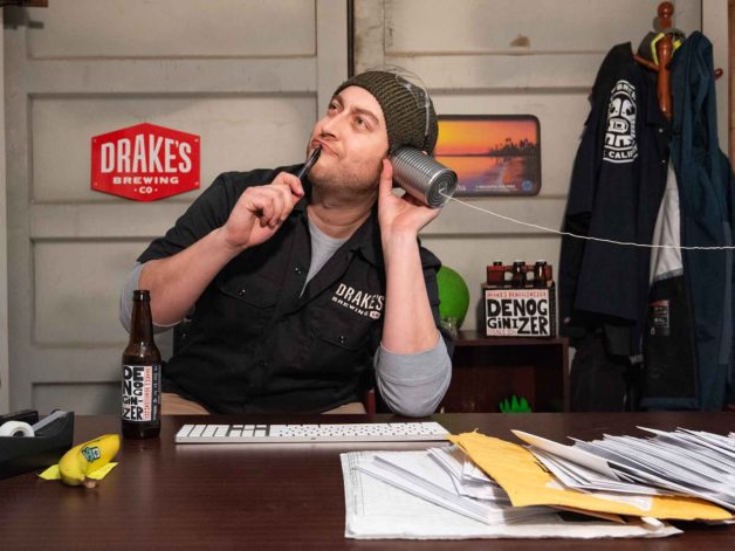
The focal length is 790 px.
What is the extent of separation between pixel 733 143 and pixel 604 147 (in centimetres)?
48

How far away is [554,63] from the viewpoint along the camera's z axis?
2856 millimetres

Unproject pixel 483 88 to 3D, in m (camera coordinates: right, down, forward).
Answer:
(0.42, -0.67, 2.85)

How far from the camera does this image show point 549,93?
288cm

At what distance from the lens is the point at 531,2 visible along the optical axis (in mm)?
2872

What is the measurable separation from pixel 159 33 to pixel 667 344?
2.05 meters

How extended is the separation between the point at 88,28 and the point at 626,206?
1977mm

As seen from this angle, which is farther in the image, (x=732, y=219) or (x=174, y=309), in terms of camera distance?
(x=732, y=219)

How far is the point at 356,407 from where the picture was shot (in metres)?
1.72

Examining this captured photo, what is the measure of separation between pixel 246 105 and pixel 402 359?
165cm

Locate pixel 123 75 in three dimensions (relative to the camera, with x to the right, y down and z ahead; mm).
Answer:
(-867, -711, 2783)

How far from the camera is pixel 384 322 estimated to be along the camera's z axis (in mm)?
1547

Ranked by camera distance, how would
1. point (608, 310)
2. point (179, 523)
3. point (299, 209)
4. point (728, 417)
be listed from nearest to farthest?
point (179, 523), point (728, 417), point (299, 209), point (608, 310)

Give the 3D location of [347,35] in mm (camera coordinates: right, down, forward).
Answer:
(-73, -855, 2810)

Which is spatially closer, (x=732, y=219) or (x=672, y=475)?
(x=672, y=475)

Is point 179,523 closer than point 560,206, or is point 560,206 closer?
point 179,523

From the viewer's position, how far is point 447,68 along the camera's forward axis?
285cm

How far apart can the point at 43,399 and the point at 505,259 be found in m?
1.74

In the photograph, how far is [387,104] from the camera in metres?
1.72

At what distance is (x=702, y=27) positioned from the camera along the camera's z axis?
2.85m

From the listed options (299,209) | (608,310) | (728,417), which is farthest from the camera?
(608,310)

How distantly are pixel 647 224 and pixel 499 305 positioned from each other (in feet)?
1.90

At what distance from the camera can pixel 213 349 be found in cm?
173
